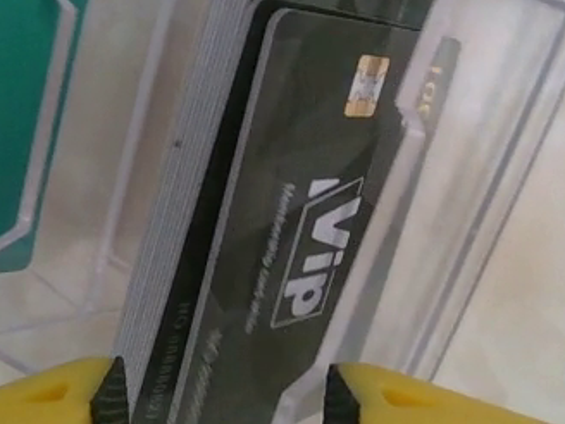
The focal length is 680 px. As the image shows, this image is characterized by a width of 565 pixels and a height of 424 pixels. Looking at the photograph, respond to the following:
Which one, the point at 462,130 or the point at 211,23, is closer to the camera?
the point at 211,23

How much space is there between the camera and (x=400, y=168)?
152mm

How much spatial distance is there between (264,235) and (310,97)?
0.026 meters

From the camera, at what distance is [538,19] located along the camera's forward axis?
0.134m

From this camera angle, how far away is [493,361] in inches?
6.09

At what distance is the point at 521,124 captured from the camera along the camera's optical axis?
0.140 meters

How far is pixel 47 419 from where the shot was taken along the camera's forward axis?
0.073m

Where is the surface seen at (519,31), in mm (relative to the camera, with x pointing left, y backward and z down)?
(-47, -136, -36)

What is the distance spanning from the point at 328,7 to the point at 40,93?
74mm

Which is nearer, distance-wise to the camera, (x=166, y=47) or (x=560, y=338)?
(x=560, y=338)

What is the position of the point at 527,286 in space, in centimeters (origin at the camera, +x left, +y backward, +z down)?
(-5.1, -14.8, 1.5)

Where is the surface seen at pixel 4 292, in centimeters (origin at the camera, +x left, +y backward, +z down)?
(9.2, -21.9, 2.6)

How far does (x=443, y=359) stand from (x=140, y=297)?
2.93 inches

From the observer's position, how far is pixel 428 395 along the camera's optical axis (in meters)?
0.084

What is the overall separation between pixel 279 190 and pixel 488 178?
5.1 cm

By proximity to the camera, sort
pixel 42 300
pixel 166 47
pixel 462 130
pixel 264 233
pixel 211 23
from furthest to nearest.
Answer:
pixel 42 300 → pixel 166 47 → pixel 462 130 → pixel 264 233 → pixel 211 23

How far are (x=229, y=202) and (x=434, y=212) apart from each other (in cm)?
5.6

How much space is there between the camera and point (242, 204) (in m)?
0.116

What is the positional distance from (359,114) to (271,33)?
0.026 m

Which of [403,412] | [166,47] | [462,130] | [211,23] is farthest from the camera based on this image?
[166,47]

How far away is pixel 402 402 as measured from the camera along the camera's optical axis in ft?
0.271

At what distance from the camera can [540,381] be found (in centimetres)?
15.1
